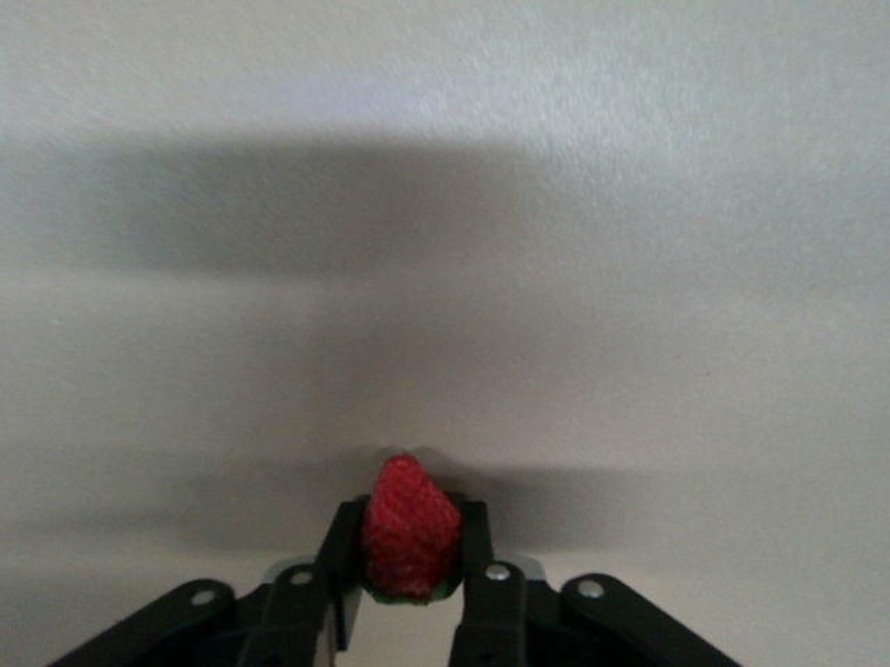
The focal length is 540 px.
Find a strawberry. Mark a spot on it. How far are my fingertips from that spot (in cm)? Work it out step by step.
Where the fingertips would meet: at (413, 531), depth ≈ 16.4 cm
Strawberry: at (413, 524), depth ≈ 13.7 cm
Ahead = object depth - fingertip depth = 13.7 - 16.4 = -2.7 cm
Right of the fingertips ≈ 0.2 cm
Down from the fingertips ≈ -1.2 cm
Straight-line distance = √(ahead² + right² + down²) = √((-2.7)² + 0.2² + (-1.2)²) = 3.0 cm
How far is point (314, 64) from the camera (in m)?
0.123
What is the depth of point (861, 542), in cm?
16.4
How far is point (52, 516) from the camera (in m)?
0.161
